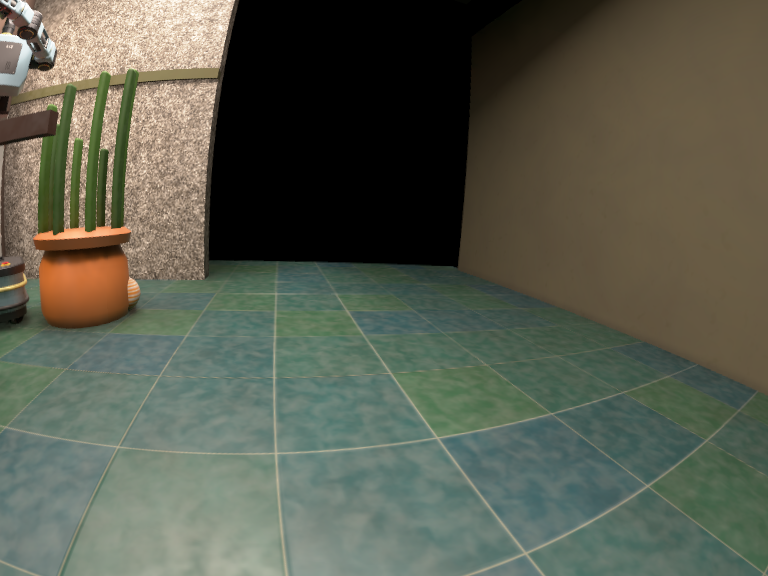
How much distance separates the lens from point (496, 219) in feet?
8.45

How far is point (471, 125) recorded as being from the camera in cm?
286.6

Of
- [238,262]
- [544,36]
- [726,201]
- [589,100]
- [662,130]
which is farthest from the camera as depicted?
[238,262]

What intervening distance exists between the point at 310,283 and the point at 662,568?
2057 millimetres

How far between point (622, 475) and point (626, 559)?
224mm

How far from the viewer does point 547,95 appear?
6.259 ft

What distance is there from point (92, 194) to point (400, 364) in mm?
1244

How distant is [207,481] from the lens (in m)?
0.47

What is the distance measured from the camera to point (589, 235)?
1.70 m

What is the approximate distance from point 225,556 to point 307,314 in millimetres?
1161

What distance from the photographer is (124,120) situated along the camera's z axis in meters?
1.00

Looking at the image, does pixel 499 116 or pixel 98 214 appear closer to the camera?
pixel 98 214

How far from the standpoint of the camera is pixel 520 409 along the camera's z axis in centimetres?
79.1

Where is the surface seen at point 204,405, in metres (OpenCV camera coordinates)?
(-0.405, 0.265, 0.694)

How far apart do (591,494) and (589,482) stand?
3.5 centimetres

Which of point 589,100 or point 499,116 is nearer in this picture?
point 589,100

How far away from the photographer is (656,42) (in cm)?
105.4

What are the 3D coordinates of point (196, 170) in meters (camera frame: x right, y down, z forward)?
(-1.115, -0.699, 1.814)

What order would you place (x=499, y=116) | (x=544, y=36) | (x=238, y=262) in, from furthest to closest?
(x=238, y=262), (x=499, y=116), (x=544, y=36)

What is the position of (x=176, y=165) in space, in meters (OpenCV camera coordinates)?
(-1.241, -0.732, 1.768)

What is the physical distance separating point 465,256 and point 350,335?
2.02 m

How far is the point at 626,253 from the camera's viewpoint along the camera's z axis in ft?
4.78

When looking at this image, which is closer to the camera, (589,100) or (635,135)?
(635,135)
